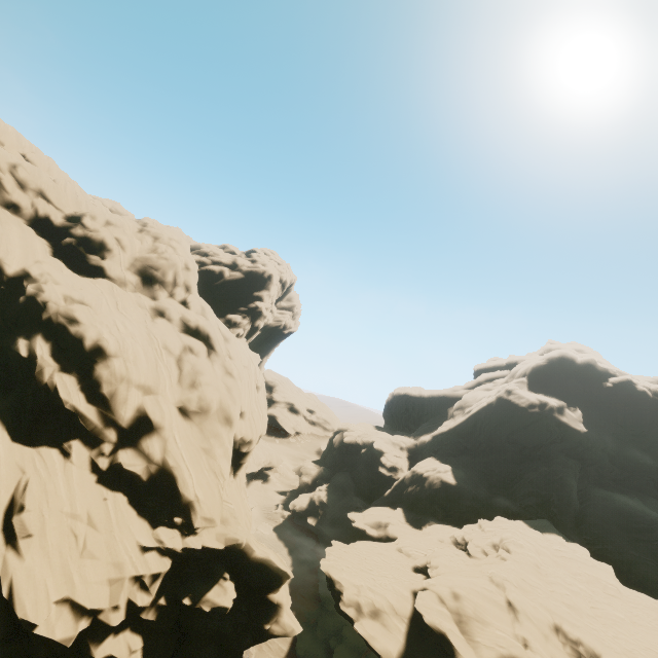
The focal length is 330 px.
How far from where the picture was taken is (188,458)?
22688mm

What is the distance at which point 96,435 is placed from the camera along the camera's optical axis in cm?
2041

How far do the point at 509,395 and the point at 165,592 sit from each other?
201ft

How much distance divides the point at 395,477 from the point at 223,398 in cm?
4395

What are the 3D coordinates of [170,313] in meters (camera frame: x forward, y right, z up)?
(30.23, -14.60, 1.46)

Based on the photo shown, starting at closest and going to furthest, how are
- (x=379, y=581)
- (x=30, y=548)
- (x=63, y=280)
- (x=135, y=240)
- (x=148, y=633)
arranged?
(x=30, y=548) < (x=148, y=633) < (x=63, y=280) < (x=379, y=581) < (x=135, y=240)

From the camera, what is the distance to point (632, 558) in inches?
1670

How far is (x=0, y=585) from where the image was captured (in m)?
14.2

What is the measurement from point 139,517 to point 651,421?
261ft

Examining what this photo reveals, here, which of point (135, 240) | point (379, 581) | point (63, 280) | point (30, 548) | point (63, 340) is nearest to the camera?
point (30, 548)

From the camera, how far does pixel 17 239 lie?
25562 mm

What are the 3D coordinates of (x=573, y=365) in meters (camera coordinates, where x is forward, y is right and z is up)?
(67.88, 50.38, -7.53)

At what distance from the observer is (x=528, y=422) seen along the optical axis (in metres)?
56.4

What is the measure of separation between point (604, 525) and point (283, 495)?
5822 centimetres

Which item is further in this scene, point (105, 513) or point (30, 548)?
point (105, 513)

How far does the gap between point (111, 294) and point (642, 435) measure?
82359 mm

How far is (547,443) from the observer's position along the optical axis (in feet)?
179

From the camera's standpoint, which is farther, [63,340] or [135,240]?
[135,240]

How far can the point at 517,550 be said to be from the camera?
35.3 m

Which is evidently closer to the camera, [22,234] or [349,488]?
[22,234]

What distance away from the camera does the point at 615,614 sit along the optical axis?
98.5 ft

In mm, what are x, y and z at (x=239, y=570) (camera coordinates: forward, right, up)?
(20469, -5597, -15000)

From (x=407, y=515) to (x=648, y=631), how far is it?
26396 mm
